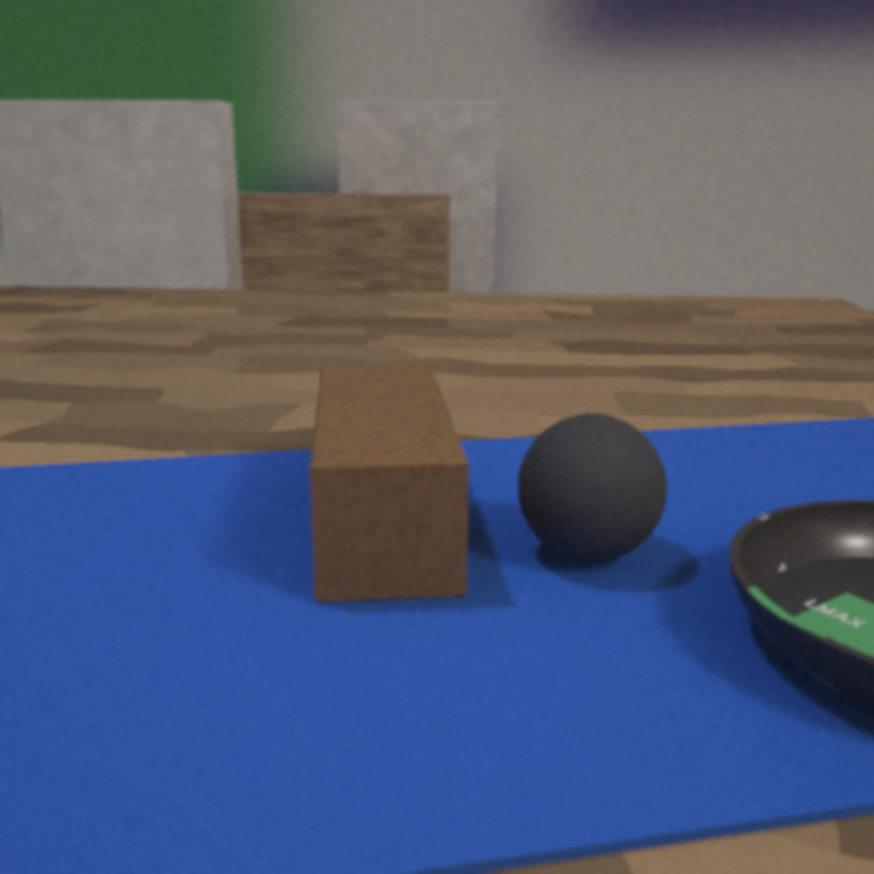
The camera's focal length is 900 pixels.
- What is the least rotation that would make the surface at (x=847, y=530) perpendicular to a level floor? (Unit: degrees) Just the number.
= 31
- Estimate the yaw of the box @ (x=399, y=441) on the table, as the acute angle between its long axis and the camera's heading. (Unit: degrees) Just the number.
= 5
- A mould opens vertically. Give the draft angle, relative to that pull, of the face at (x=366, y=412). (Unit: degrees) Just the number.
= 90
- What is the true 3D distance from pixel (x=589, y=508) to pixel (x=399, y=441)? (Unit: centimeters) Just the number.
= 5.0
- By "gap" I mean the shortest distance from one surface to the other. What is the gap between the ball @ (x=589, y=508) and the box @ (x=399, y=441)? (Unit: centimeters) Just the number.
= 1.7
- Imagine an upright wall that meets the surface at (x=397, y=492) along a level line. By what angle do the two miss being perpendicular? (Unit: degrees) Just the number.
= 90
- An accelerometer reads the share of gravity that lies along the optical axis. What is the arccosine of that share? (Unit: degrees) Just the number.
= 72
